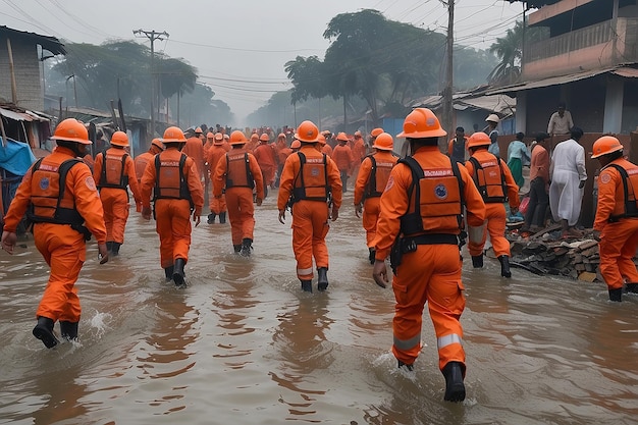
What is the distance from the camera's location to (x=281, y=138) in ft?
68.7

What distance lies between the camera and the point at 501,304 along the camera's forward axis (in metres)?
7.05

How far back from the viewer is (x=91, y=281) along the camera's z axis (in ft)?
26.4

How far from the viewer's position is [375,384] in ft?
15.0

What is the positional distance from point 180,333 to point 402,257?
96.3 inches

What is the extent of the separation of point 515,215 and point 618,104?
24.0 ft

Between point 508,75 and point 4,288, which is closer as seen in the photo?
point 4,288

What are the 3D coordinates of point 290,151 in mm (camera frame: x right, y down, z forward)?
(-896, -1956, 20234)

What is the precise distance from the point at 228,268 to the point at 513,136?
8784 mm

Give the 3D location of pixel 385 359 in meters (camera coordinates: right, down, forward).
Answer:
(0.53, 1.17, 5.05)

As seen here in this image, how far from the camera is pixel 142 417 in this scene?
13.1 feet

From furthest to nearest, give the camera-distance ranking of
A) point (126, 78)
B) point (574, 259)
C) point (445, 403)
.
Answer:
point (126, 78) > point (574, 259) > point (445, 403)

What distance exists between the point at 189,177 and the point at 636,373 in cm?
517

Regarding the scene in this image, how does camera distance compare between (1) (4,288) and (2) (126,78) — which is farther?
(2) (126,78)

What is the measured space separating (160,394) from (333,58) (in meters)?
44.2

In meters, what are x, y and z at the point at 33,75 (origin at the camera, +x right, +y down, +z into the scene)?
(-10.06, -4.81, 22.27)

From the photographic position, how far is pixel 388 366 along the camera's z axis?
4.89m

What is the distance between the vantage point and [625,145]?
1044 centimetres

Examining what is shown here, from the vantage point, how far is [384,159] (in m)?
8.65

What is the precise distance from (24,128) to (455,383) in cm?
1085

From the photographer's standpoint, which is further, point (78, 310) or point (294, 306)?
point (294, 306)

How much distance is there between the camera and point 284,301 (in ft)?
23.1

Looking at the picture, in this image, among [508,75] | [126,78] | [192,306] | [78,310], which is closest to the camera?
[78,310]
